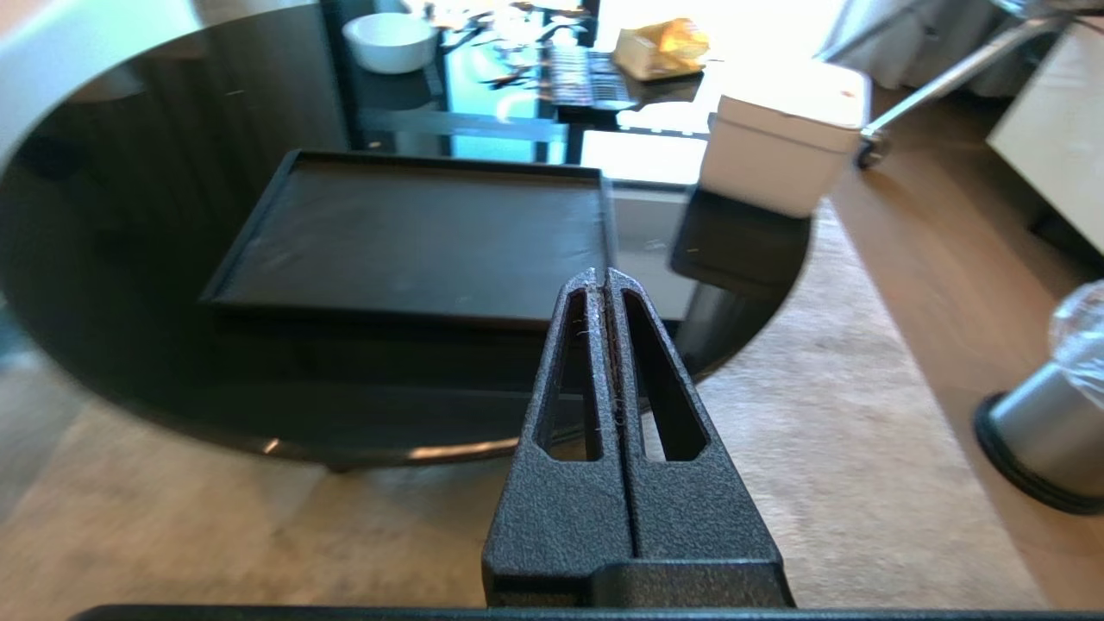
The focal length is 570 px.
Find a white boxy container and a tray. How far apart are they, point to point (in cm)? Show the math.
White boxy container: pixel (795, 102), depth: about 56.2 cm
Tray: pixel (419, 238), depth: about 55.0 cm
Offset across the image: about 39.8 cm
Depth offset = 56.2 - 55.0 = 1.2 cm
Distance = sqrt(offset across the image^2 + depth offset^2) = sqrt(39.8^2 + 1.2^2) = 39.8 cm
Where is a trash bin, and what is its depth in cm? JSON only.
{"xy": [1037, 423], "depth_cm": 90.8}
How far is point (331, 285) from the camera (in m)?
0.499
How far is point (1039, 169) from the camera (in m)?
1.388
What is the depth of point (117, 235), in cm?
53.1
